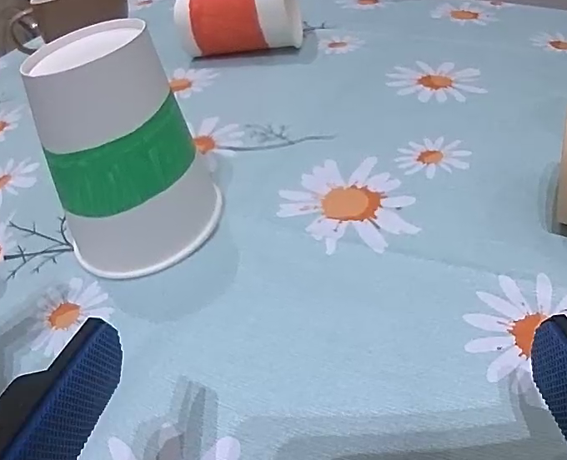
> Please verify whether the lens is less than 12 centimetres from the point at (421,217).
no
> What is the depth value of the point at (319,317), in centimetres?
18.2
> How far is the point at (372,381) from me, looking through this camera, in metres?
0.158
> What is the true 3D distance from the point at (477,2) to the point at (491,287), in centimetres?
38.0
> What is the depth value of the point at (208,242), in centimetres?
22.2
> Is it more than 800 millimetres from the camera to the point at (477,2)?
no
